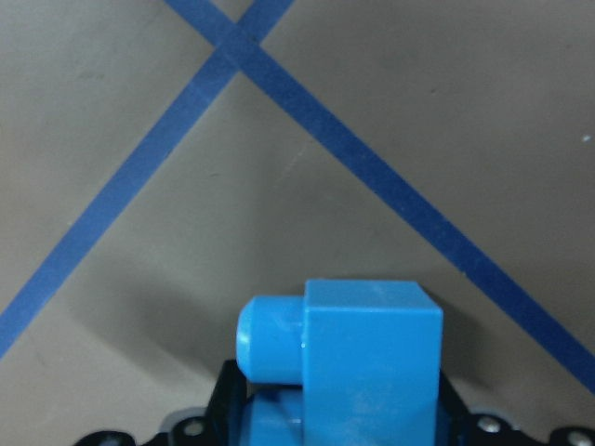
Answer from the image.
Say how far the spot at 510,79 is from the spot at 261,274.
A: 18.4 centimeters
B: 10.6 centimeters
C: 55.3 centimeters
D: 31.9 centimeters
B
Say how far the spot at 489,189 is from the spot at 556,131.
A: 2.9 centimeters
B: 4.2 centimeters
A
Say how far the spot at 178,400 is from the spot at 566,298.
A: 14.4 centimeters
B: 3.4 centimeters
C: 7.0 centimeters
A
